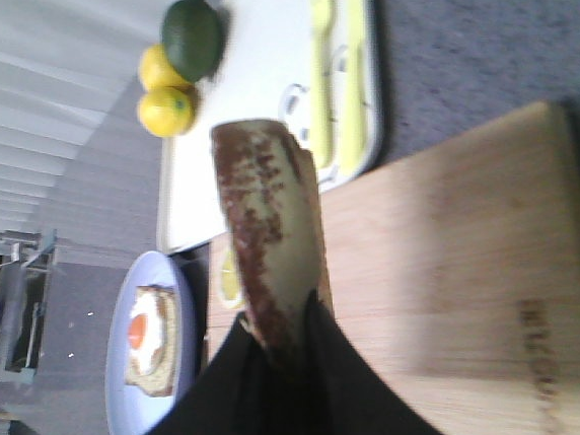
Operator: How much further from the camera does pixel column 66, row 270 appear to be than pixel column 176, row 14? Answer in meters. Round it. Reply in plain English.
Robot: 0.50 m behind.
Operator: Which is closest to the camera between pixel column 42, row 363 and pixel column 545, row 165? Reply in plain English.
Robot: Pixel column 545, row 165 is nearer the lens.
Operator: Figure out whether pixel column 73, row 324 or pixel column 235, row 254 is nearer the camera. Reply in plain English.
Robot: Pixel column 235, row 254, I think.
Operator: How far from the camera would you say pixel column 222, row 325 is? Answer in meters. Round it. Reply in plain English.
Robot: 0.42 m from the camera.
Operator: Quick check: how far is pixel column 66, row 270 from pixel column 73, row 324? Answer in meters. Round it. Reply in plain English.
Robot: ~0.16 m
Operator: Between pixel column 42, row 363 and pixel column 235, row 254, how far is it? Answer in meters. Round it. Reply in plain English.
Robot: About 1.13 m apart.
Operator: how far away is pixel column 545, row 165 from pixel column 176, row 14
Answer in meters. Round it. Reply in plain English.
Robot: About 0.43 m apart.
